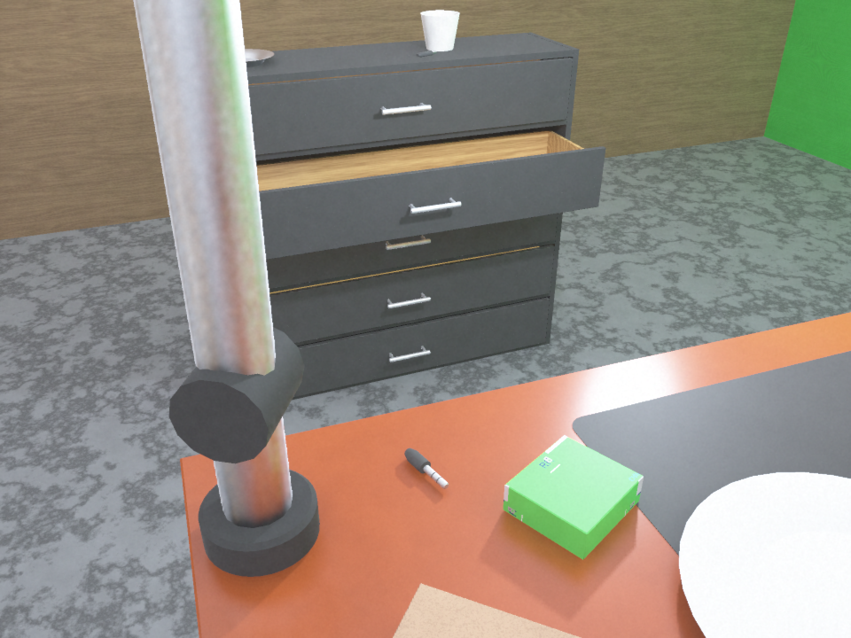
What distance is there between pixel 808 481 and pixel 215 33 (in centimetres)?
57.2

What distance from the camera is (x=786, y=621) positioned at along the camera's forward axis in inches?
20.53

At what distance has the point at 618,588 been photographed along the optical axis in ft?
1.81

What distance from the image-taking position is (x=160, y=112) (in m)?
0.40

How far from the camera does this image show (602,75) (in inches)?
135.86

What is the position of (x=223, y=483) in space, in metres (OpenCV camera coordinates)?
(-0.147, 0.120, 0.542)

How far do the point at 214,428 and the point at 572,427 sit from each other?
0.36m

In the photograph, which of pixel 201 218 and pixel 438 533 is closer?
pixel 201 218

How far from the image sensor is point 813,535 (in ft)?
1.94

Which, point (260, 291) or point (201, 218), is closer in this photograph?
point (201, 218)

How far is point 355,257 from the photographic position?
1821 mm

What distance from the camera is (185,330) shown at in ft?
7.45

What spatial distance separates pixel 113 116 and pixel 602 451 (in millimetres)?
2636

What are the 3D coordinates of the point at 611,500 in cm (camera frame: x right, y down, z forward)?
(14.7, 14.4, 58.9)

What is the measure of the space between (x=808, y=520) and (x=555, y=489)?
0.677 ft

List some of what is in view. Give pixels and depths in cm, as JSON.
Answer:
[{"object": "plug", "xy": [424, 466], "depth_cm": 65.4}]

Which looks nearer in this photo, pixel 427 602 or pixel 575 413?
pixel 427 602

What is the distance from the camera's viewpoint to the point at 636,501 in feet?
2.05
